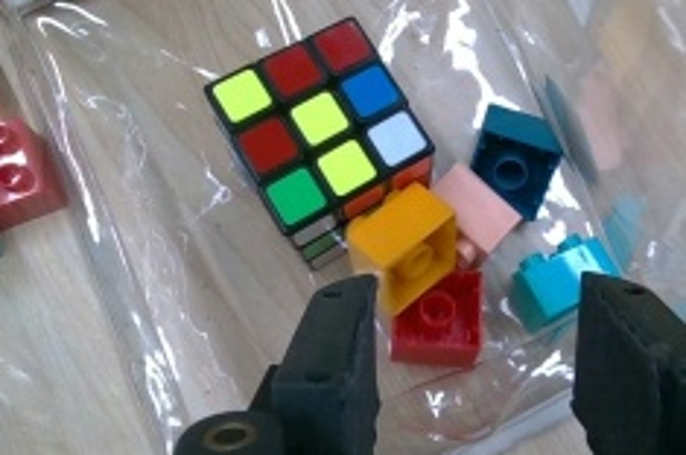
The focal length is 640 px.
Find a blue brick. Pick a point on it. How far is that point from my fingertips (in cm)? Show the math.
Where the fingertips would meet: pixel (475, 317), depth ≈ 11.2 cm
Blue brick: pixel (544, 296), depth ≈ 22.5 cm
Ahead = object depth - fingertip depth = 22.5 - 11.2 = 11.3 cm
Right of the fingertips ≈ 3.3 cm
Down from the fingertips ≈ -0.1 cm
Distance = sqrt(ahead^2 + right^2 + down^2) = sqrt(11.3^2 + 3.3^2 + (-0.1)^2) = 11.8 cm
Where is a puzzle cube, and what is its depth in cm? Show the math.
Pixel: (334, 147)
Edges: (278, 51), (368, 208)
Span in pixels = sqrt((368 - 278)^2 + (208 - 51)^2) = 181 px
Physical span ≈ 5.8 cm
Distance = focal length * physical span / span in pixels = 640 * 5.8 / 181 = 20.5 cm
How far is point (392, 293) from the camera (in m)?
0.214
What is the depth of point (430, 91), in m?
0.270
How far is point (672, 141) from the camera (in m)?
0.277
